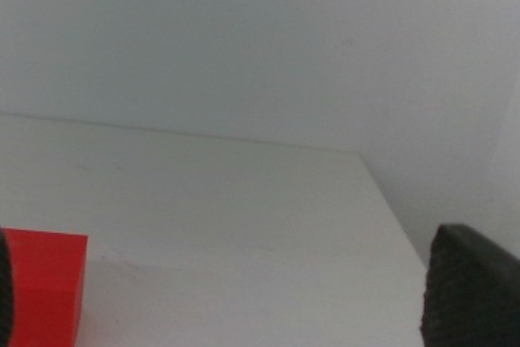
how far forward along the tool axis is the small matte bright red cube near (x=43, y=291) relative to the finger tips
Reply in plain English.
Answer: Measured along the approach axis, the fingertips are short of the small matte bright red cube near (x=43, y=291) by 18.3 centimetres.
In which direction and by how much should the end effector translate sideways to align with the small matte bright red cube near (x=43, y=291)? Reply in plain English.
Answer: Measured sideways from the fingers, the position of the small matte bright red cube near (x=43, y=291) is 7.8 centimetres left.
